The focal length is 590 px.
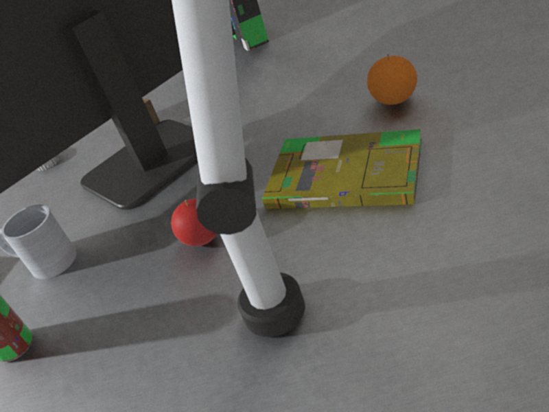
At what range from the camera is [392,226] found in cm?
77.7

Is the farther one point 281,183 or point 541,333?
point 281,183

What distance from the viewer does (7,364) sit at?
30.34 inches

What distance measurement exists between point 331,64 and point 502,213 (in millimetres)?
540

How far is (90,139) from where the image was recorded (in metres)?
1.192

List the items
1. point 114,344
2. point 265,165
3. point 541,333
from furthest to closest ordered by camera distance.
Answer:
1. point 265,165
2. point 114,344
3. point 541,333

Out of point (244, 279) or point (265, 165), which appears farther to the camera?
point (265, 165)

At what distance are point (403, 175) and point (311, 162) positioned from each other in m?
0.150

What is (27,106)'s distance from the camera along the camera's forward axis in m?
0.871

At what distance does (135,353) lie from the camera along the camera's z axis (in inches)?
28.61

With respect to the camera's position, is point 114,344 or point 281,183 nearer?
point 114,344

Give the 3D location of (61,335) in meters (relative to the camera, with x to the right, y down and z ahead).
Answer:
(-0.286, 0.174, 0.786)

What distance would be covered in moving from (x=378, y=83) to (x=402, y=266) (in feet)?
1.187

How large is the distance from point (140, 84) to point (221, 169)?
0.508 metres

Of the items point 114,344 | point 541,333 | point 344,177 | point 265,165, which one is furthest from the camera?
point 265,165

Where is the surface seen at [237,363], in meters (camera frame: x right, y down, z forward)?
(-0.042, 0.182, 0.675)

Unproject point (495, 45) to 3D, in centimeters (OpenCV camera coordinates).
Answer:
(39.8, -28.9, 105.6)

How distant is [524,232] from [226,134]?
1.324ft

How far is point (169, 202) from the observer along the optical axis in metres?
0.953

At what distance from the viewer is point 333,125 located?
99.7 centimetres

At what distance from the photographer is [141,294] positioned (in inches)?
31.73

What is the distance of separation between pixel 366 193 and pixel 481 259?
18.4 centimetres

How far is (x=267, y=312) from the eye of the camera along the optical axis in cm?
67.5
